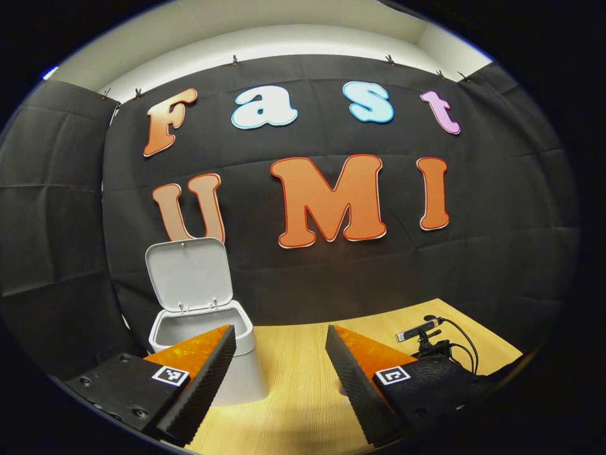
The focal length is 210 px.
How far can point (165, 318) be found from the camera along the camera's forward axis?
0.386 m

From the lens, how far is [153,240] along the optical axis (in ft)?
2.297

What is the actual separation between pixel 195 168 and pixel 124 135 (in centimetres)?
56.6

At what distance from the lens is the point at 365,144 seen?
0.657 metres

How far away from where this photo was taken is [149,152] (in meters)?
0.662

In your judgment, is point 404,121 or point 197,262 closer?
point 197,262

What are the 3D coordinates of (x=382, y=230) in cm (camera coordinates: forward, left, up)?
(69.8, -29.3, -1.1)

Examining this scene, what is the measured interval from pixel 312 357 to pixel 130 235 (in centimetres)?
93.8

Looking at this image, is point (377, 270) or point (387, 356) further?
point (377, 270)

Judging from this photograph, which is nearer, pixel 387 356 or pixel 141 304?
pixel 387 356

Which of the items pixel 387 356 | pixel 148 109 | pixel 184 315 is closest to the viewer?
pixel 387 356

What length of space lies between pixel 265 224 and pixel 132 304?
788mm

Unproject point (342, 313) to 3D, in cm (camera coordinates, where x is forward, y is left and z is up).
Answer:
(77.2, -17.6, -41.0)

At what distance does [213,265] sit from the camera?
0.483 m

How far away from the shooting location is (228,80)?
634mm

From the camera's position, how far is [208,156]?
26.32 inches

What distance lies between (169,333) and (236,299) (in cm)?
38.4

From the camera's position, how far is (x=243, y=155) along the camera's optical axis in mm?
671

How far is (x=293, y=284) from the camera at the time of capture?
735 mm

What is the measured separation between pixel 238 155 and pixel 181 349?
721 millimetres

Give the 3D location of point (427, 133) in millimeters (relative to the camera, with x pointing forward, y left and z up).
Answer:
(649, -542, 448)

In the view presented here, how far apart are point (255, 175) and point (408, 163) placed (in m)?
0.579

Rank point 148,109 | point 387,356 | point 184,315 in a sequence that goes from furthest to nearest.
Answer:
point 148,109 → point 184,315 → point 387,356
